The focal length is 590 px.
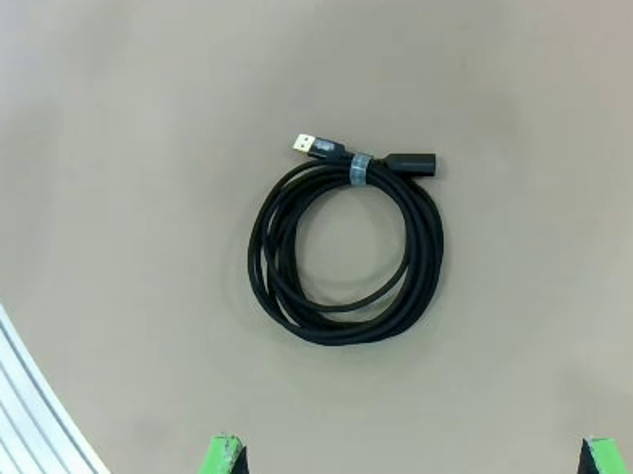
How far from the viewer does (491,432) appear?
1.137 ft

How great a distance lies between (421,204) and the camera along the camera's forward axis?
370 millimetres

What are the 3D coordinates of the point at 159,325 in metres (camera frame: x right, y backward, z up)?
(-0.113, -0.407, -0.061)

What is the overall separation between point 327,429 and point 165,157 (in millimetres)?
229

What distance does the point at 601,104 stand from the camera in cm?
37.3

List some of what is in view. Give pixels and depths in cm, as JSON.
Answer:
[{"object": "neat coil", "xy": [345, 245], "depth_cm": 39.0}]

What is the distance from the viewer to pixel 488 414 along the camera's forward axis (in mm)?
349

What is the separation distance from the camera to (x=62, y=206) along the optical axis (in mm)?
445

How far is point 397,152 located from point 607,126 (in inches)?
5.86

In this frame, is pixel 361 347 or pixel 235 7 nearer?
pixel 361 347

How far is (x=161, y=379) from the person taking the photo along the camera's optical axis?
399 millimetres

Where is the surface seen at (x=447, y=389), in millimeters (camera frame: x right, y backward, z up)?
(82, -358, -96)

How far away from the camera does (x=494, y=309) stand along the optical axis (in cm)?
36.2

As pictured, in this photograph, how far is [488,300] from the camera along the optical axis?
0.364 metres

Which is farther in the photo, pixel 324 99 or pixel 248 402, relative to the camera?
pixel 324 99

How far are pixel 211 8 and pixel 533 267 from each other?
1.050 feet

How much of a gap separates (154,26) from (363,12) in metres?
0.174

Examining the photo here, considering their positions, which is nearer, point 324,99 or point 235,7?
point 324,99
